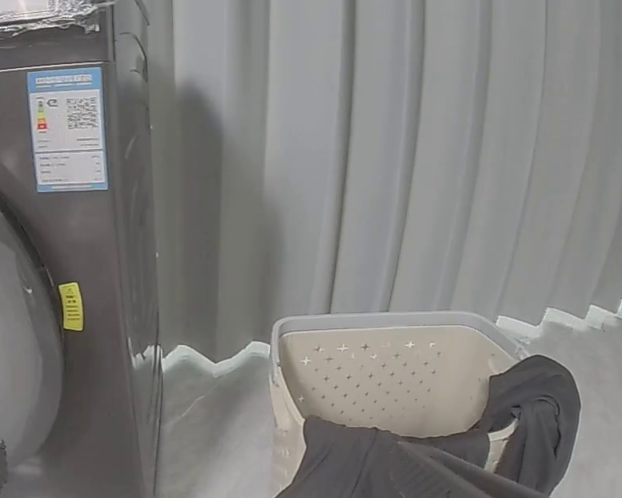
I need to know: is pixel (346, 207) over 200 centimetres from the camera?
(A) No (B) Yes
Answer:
A
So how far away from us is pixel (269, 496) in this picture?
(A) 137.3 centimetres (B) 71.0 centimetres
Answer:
B
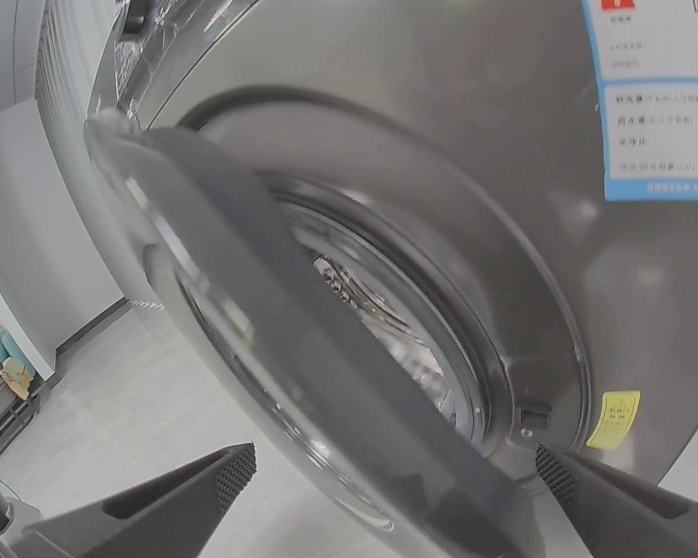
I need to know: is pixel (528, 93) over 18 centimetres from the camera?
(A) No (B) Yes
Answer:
A
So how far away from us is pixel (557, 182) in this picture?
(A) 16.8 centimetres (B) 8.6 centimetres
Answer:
B
